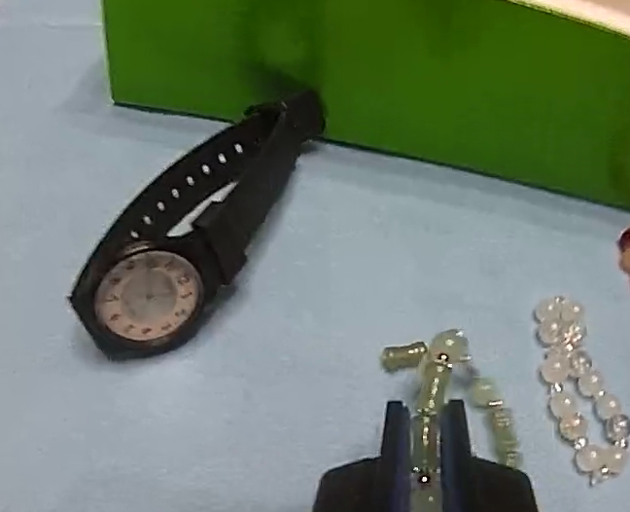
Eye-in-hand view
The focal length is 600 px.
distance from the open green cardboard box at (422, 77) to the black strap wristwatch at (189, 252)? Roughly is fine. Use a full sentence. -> The actual distance between the open green cardboard box at (422, 77) and the black strap wristwatch at (189, 252) is close to 10 cm.
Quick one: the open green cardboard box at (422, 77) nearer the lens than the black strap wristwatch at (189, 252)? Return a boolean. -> False
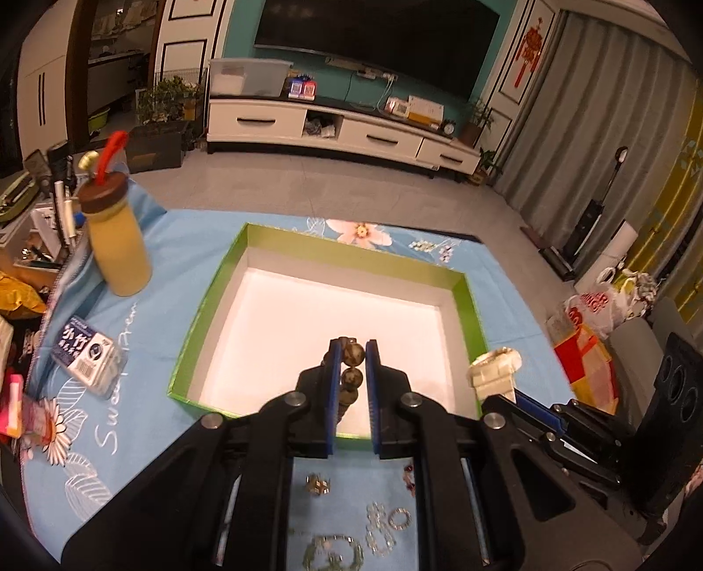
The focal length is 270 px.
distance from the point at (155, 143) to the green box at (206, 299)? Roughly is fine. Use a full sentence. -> The actual distance between the point at (155, 143) and the green box at (206, 299) is close to 152 cm.
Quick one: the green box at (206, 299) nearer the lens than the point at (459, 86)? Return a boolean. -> True
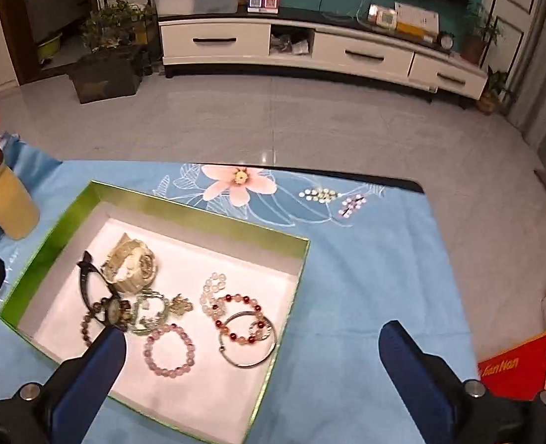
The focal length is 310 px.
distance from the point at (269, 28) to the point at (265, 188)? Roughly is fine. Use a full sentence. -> The actual distance between the point at (269, 28) and the point at (265, 188) is close to 136 cm.
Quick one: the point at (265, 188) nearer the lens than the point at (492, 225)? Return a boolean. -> True
